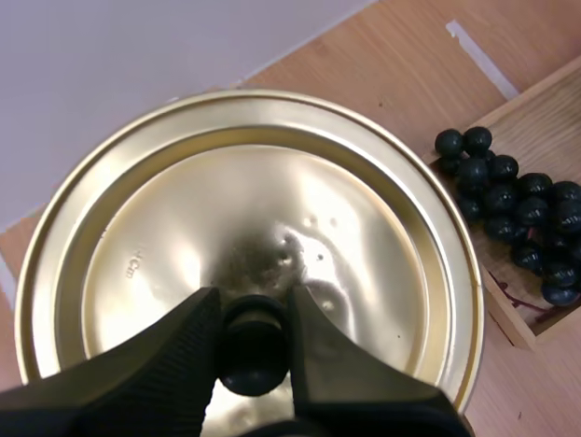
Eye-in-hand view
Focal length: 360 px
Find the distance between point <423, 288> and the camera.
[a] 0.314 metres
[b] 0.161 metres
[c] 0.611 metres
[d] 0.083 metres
[b] 0.161 metres
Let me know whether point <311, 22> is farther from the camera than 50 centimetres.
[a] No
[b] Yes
[a] No
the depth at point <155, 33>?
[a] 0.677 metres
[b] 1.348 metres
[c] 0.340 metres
[c] 0.340 metres
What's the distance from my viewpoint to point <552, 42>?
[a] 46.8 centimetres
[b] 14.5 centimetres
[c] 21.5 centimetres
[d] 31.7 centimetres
[d] 31.7 centimetres
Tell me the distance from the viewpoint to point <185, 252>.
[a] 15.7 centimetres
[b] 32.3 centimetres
[a] 15.7 centimetres
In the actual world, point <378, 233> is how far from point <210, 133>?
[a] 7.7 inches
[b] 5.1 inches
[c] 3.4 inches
[c] 3.4 inches
